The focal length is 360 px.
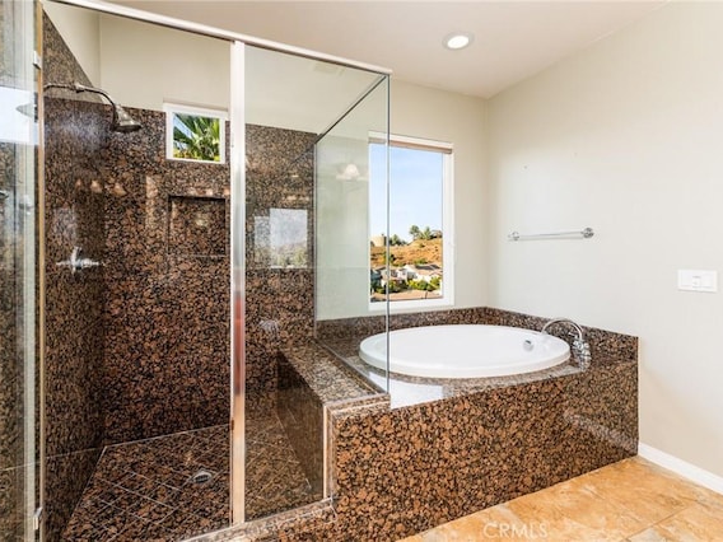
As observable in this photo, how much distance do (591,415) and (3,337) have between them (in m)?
2.62

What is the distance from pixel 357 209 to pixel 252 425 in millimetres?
1359

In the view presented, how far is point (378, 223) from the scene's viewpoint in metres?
2.03

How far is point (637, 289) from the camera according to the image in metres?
2.27

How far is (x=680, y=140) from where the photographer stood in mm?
2073

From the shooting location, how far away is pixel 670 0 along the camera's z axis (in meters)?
2.08

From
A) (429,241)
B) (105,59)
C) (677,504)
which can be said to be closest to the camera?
(677,504)

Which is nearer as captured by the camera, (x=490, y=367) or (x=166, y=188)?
(x=490, y=367)

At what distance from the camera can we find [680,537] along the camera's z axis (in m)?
1.57

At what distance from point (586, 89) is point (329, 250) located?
6.87 ft

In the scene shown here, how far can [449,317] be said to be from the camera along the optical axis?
126 inches

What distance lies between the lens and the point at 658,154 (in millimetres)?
2173

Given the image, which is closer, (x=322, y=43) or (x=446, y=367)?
(x=446, y=367)

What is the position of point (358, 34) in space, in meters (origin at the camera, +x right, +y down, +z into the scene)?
(-0.02, -1.54, 2.36)

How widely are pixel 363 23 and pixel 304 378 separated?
7.06 feet

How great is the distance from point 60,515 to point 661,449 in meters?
3.04

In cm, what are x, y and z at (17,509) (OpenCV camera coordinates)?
(-115, 79, 115)

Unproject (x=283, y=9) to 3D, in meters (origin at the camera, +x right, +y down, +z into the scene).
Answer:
(-0.46, -1.53, 2.09)

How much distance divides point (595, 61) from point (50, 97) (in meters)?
3.11

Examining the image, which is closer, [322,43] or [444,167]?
[322,43]

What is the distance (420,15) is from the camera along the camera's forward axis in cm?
219

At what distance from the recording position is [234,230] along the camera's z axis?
4.79 ft

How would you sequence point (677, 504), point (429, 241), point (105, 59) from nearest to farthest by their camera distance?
1. point (677, 504)
2. point (105, 59)
3. point (429, 241)
